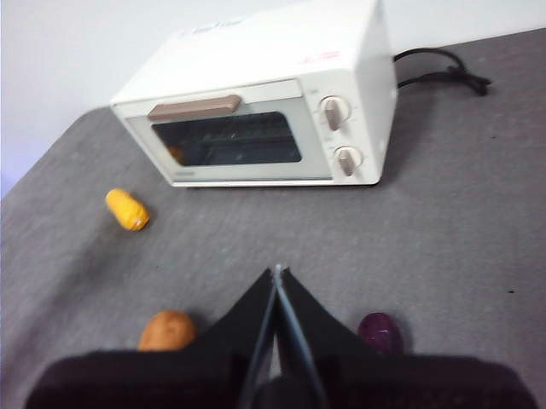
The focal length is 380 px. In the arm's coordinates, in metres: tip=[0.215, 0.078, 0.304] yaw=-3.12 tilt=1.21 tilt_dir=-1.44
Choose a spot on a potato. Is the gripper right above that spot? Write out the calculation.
Potato: pixel (166, 331)
Spot straight below the gripper: below the picture
Offset right in the picture ≈ -0.203 m
Offset up in the picture ≈ 0.140 m
Picture right, in the arm's axes = (cos(yaw), sin(yaw)) = (cos(-3.12), sin(-3.12)) = (-1.000, -0.022)
Picture up, in the arm's axes = (-sin(yaw), cos(yaw)) = (0.022, -1.000)
Move = offset right × picture right + offset up × picture up = -0.203 × (-1.000, -0.022) + 0.140 × (0.022, -1.000) = (0.206, -0.136) m
Target = tip + move = (0.215, 0.078) + (0.206, -0.136) = (0.421, -0.058) m
Length of the move = √(0.206² + (-0.136)²) = 0.247 m
Lined up (within 0.02 m)? 0.247 ≥ 0.02, so no
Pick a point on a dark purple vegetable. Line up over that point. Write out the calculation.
Dark purple vegetable: pixel (380, 331)
Spot straight below the gripper: below the picture
Offset right in the picture ≈ 0.027 m
Offset up in the picture ≈ 0.107 m
Picture right, in the arm's axes = (cos(yaw), sin(yaw)) = (cos(-3.12), sin(-3.12)) = (-1.000, -0.022)
Picture up, in the arm's axes = (-sin(yaw), cos(yaw)) = (0.022, -1.000)
Move = offset right × picture right + offset up × picture up = 0.027 × (-1.000, -0.022) + 0.107 × (0.022, -1.000) = (-0.025, -0.108) m
Target = tip + move = (0.215, 0.078) + (-0.025, -0.108) = (0.190, -0.030) m
Length of the move = √((-0.025)² + (-0.108)²) = 0.111 m
Lined up before moving (within 0.02 m)? 0.111 ≥ 0.02, so no
